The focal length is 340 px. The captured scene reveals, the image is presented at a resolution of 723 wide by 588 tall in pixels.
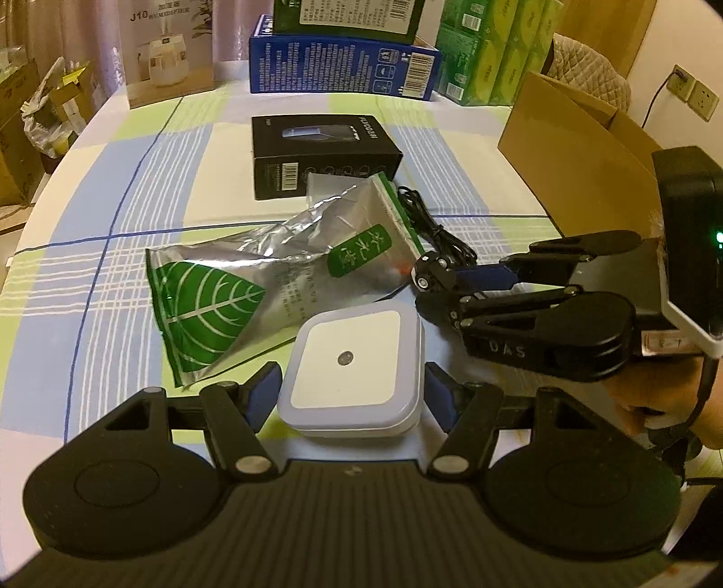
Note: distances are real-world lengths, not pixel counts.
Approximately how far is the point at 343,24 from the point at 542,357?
0.455m

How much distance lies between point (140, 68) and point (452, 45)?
0.478 metres

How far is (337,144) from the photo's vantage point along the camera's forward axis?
0.274m

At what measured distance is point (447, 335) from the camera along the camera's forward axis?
22.8 cm

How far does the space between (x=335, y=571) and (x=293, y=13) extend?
498mm

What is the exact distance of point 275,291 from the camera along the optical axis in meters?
0.186

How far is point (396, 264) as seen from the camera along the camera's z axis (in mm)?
236

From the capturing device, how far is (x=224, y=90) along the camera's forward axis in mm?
413

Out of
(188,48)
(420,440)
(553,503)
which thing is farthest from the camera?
(188,48)

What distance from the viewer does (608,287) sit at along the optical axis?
0.419ft

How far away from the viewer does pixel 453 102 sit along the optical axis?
49.7cm

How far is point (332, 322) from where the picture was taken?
161 mm

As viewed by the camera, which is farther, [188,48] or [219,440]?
[188,48]

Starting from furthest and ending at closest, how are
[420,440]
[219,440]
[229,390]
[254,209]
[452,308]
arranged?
1. [254,209]
2. [452,308]
3. [420,440]
4. [229,390]
5. [219,440]

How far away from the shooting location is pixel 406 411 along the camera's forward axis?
116 mm

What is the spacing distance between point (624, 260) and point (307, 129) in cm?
26.9

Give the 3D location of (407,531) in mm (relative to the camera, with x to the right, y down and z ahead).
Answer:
(9, 39, 44)

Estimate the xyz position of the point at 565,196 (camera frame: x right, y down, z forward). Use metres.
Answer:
(0.234, -0.099, 0.309)

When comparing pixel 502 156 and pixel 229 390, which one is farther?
pixel 502 156

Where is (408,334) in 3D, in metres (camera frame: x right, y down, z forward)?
(0.023, 0.020, 0.140)

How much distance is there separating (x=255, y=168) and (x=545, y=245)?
22.7cm

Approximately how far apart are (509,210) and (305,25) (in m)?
0.352

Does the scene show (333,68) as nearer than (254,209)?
No
